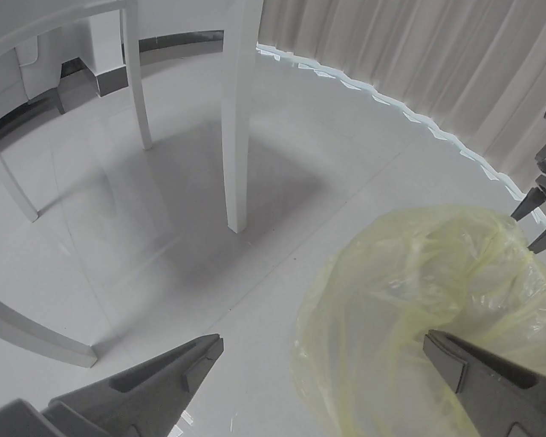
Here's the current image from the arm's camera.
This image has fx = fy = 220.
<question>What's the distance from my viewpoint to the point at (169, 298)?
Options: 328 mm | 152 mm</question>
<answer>328 mm</answer>
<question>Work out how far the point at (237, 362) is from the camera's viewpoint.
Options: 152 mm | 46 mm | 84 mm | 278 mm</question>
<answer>278 mm</answer>
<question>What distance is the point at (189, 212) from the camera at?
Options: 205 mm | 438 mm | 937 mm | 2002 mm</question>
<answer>438 mm</answer>
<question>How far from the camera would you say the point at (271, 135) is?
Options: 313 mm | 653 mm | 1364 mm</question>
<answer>653 mm</answer>
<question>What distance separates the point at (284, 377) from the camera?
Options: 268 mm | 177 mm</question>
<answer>268 mm</answer>
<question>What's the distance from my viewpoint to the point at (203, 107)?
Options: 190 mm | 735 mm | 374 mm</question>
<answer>735 mm</answer>
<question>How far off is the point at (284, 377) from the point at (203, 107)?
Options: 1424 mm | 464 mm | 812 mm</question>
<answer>812 mm</answer>
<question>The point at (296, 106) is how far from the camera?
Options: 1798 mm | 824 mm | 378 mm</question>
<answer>824 mm</answer>
